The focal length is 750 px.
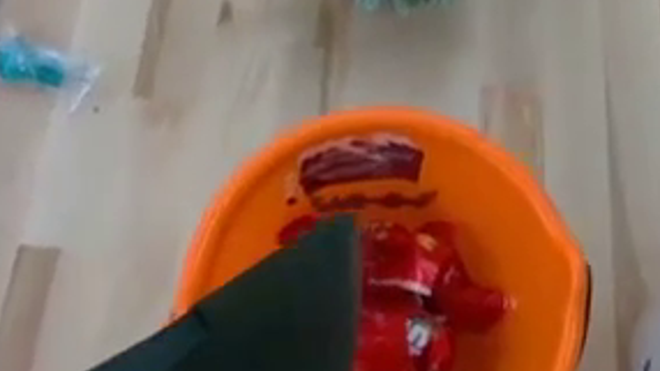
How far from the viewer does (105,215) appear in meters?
0.465

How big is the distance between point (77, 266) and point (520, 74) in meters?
0.295

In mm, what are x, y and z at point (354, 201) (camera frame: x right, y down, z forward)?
(14, 8, 401)

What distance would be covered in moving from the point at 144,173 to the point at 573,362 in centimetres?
27.9

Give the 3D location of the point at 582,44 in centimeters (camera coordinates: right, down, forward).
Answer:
(17.5, -9.7, 49.5)

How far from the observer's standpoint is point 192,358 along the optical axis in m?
0.069

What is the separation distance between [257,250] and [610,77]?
0.274 m

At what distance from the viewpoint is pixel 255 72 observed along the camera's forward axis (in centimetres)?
49.0

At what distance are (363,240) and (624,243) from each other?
0.178 meters

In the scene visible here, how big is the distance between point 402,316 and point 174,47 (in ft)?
0.790

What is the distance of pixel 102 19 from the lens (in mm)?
502

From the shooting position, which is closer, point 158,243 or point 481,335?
point 481,335

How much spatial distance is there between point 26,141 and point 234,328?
0.440 m

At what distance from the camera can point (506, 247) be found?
0.364 m

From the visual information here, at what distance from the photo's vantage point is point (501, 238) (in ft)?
1.200

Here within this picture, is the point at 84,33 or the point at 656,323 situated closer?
the point at 656,323

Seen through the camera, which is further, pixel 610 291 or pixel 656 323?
pixel 610 291

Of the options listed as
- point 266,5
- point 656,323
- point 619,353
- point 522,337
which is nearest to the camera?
point 522,337

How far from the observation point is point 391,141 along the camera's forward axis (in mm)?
351

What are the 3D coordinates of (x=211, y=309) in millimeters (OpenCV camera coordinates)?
(-11, 12, 79)

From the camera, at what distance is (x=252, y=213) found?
34.9 cm

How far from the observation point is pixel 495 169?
0.336m

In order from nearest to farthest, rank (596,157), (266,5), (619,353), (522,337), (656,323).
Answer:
1. (522,337)
2. (656,323)
3. (619,353)
4. (596,157)
5. (266,5)
